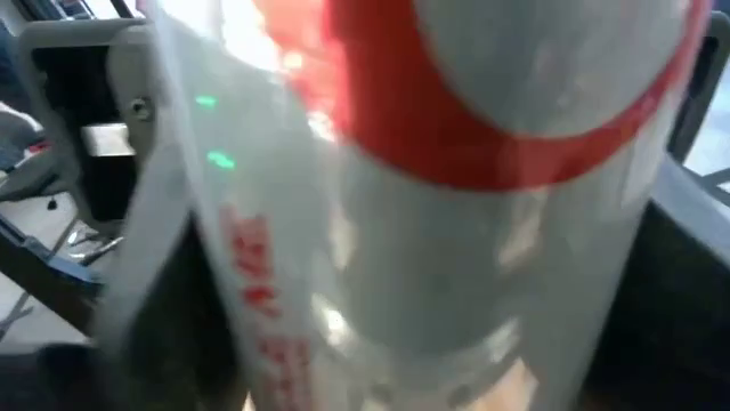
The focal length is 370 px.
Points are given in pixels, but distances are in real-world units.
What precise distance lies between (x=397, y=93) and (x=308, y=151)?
1.3 cm

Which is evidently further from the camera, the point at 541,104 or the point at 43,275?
the point at 43,275

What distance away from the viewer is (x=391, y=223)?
0.05 m

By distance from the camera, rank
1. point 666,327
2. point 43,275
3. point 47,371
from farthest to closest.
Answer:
point 43,275, point 666,327, point 47,371

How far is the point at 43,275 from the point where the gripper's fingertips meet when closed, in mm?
499

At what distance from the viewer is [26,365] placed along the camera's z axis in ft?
0.12

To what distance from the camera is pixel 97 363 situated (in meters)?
0.04

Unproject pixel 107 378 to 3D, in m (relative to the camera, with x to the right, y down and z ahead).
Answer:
(-0.029, 0.020, 0.042)

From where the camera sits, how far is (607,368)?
0.07m

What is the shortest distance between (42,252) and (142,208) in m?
0.51

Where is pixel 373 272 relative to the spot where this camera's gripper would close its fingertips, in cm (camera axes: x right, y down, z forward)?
(-0.9, -0.9, -5.7)

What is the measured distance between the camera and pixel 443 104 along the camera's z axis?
0.05 m

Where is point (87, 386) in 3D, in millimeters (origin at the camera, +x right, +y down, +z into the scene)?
(-29, 19, 39)

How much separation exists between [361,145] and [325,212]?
1.0cm

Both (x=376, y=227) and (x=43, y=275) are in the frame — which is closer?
(x=376, y=227)

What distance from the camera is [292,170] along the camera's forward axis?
0.05 meters

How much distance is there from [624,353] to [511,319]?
0.090 ft

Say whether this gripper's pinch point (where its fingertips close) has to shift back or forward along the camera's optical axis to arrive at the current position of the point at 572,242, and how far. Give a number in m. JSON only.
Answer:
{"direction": "back", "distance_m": 0.057}

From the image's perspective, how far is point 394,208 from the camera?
0.05 metres

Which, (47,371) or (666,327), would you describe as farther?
(666,327)

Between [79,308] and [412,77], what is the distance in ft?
1.84

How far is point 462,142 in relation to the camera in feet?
0.16

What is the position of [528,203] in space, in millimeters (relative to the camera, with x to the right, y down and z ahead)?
(23, 0, 51)

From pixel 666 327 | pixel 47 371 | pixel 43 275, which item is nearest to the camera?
pixel 47 371

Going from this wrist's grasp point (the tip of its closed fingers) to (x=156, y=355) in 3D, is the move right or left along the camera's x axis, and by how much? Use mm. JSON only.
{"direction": "left", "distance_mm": 38}

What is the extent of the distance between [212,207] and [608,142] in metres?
0.06

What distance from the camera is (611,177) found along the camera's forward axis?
0.05m
